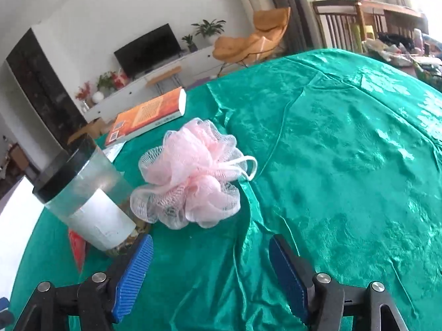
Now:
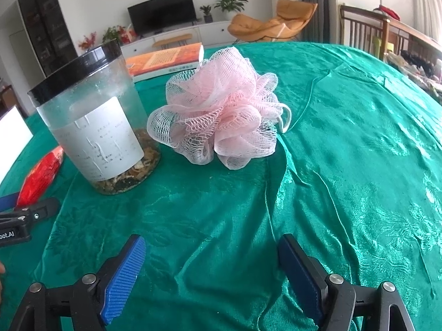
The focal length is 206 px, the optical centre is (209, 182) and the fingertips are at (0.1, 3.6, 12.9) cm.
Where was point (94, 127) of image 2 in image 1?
[90, 214]
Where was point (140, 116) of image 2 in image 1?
[126, 195]
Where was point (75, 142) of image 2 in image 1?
[80, 227]
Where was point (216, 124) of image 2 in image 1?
[184, 197]
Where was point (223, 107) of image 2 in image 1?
[187, 180]
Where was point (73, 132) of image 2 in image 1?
[76, 221]
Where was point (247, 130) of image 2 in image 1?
[210, 197]
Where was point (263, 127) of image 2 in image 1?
[227, 187]
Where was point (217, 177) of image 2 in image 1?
[196, 236]
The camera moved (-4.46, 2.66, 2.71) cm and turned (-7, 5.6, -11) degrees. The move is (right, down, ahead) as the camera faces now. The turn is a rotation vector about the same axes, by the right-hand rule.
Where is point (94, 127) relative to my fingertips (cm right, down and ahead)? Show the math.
Same point in image 1: (90, 214)
Lens distortion: too large to triangulate
Estimated depth ~ 12.5 cm
Right of the camera ~ -8.1 cm
Down from the camera ~ -3.9 cm
From the fingertips = (right, down, depth) - fingertips = (-8.1, -3.9, 12.5) - (0.1, 3.6, 12.9) = (-8.2, -7.5, -0.4) cm
Between the fingers? no
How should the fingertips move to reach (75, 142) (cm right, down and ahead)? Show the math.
Same point in image 1: (80, 227)
Lens distortion: too large to triangulate
Estimated depth ~ 12.7 cm
Right of the camera ~ -9.9 cm
Down from the camera ~ -3.0 cm
From the fingertips = (right, down, depth) - fingertips = (-9.9, -3.0, 12.7) - (0.1, 3.6, 12.9) = (-10.0, -6.6, -0.2) cm
Between the fingers? no
